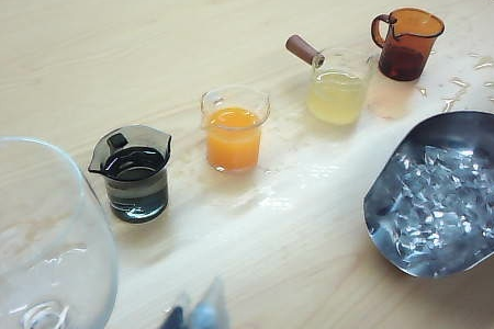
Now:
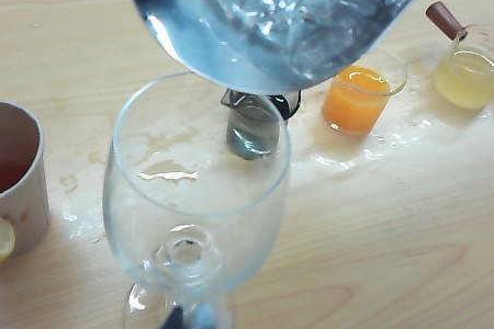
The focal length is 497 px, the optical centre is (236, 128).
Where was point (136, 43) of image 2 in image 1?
[12, 132]
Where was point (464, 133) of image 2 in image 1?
[343, 147]
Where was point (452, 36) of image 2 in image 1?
[311, 62]
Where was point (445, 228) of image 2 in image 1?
[339, 240]
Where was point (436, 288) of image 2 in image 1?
[339, 301]
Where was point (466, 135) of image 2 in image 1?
[345, 148]
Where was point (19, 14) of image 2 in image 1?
out of view
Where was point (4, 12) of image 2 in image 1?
out of view
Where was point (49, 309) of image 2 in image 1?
out of view
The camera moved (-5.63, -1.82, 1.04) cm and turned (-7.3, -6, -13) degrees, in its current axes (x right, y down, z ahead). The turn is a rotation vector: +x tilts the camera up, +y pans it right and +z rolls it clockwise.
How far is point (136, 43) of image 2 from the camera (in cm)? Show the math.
In image 1: (12, 132)
Lens distortion: small
Corrected for the turn = (12, 132) rotated by (7.3, 6, 13) degrees = (81, 26)
Disparity in x = 81 - 136 = -55 px
Pixels from centre = 81 - 236 = -155 px
Depth = (focal length × move right - pixels from centre × move ahead) / disparity = (497 × (-5.63) - (-155) × 1.04) / (-55) = (-2798.11 - (-161.2)) / (-55) = -2636.91 / (-55) = 47.9 cm
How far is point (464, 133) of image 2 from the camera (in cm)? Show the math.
In image 1: (343, 147)
Lens distortion: small
Corrected for the turn = (343, 147) rotated by (7.3, 6, 13) degrees = (399, 114)
Disparity in x = 399 - 464 = -65 px
Pixels from centre = 399 - 236 = 163 px
Depth = (focal length × move right - pixels from centre × move ahead) / disparity = (497 × (-5.63) - 163 × 1.04) / (-65) = (-2798.11 - 169.52) / (-65) = -2967.63 / (-65) = 45.7 cm
